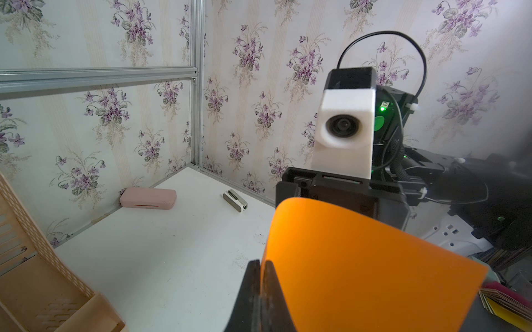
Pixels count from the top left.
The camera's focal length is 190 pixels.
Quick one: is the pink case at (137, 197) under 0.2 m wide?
Yep
